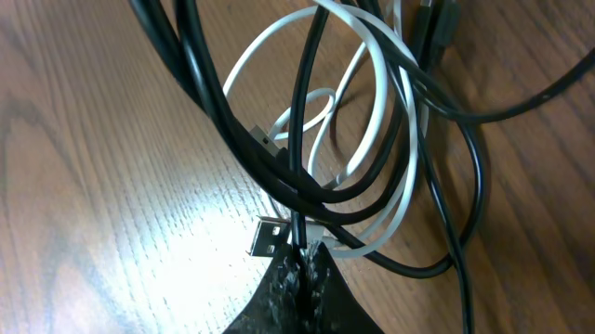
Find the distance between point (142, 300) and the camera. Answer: about 7.2 inches
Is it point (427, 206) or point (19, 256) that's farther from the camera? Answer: point (19, 256)
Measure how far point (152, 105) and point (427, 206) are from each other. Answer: about 6.8 inches
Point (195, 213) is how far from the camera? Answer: about 7.0 inches
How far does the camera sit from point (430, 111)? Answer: about 5.8 inches
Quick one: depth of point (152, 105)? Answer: about 7.6 inches
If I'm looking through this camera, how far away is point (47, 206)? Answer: about 8.3 inches
